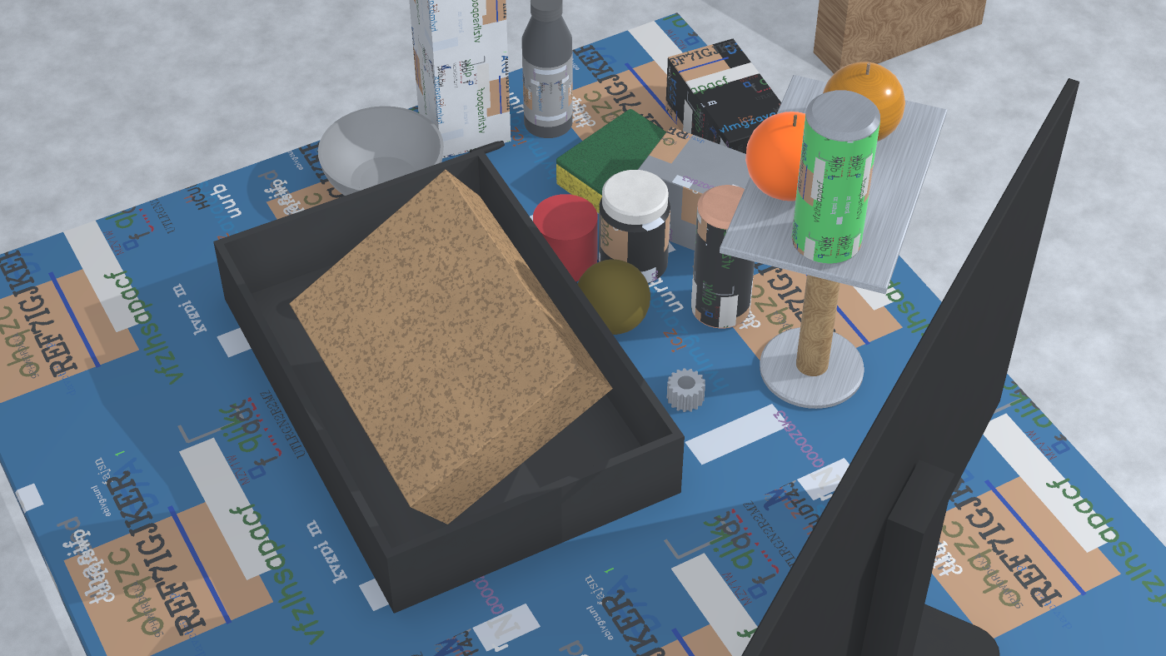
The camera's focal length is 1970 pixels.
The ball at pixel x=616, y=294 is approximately 5 cm in width.
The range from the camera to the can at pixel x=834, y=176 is 141 cm.
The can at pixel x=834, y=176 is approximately 5 cm in width.
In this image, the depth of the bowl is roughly 190 cm.
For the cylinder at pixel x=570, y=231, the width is 7 cm.
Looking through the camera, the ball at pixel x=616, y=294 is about 170 cm away.
